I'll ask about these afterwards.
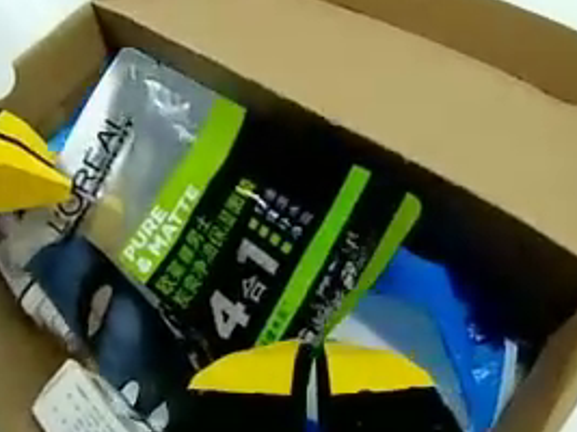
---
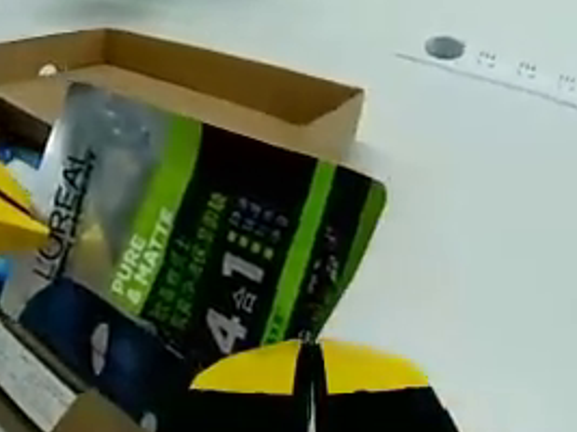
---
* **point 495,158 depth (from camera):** 32.4 cm
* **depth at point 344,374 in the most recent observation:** 9.3 cm
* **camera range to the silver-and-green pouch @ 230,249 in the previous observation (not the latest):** 14.9 cm
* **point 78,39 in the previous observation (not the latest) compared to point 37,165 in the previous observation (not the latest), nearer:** Point 37,165 in the previous observation (not the latest)
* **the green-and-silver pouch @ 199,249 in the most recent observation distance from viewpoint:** 15.3 cm
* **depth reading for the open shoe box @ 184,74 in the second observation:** 39.6 cm
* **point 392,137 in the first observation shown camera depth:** 14.0 cm
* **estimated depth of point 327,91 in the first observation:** 16.1 cm
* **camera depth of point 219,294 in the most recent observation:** 15.2 cm
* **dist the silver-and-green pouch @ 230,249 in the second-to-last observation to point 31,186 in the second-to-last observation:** 9.0 cm
